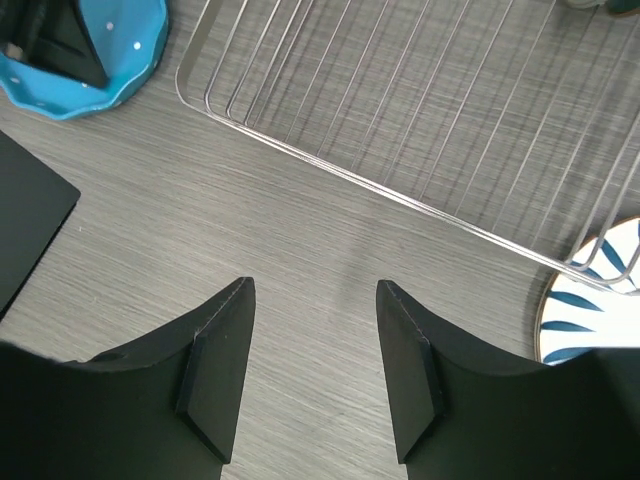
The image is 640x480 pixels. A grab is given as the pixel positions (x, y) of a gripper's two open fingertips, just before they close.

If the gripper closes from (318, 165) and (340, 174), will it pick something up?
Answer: No

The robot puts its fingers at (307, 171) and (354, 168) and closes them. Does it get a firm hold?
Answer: No

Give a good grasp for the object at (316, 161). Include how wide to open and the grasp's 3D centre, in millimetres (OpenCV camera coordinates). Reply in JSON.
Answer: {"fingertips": [[316, 189], [344, 150]], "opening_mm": 40, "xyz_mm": [8, -59, 334]}

